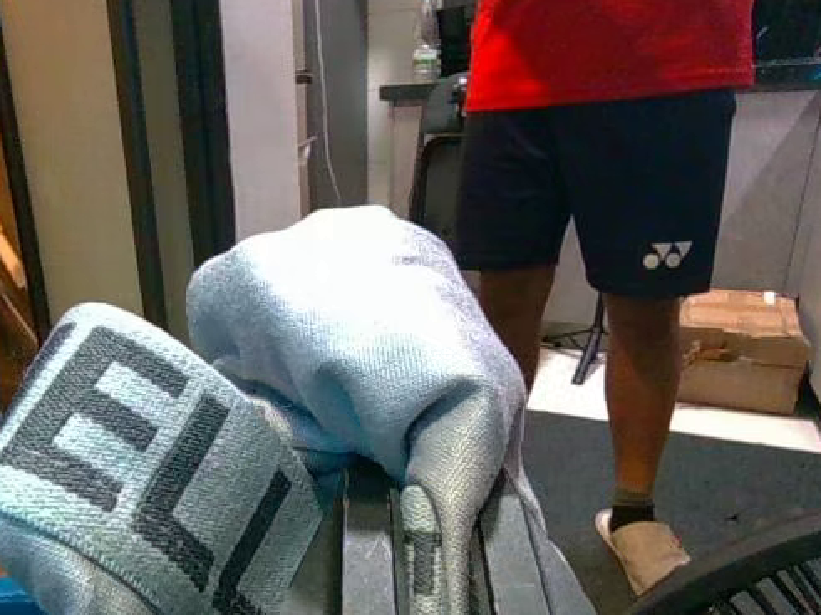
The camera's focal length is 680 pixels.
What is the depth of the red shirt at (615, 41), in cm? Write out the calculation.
Actual size ~ 34.3 cm
Edge pixels: (473, 41), (751, 41)
Size in the image = 751 - 473 = 278 px
Depth = focal length * actual size / size in the image = 680 * 34.3 / 278 = 83.9 cm
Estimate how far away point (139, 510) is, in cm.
8.4
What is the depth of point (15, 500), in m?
0.08
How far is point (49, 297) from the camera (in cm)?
108.8
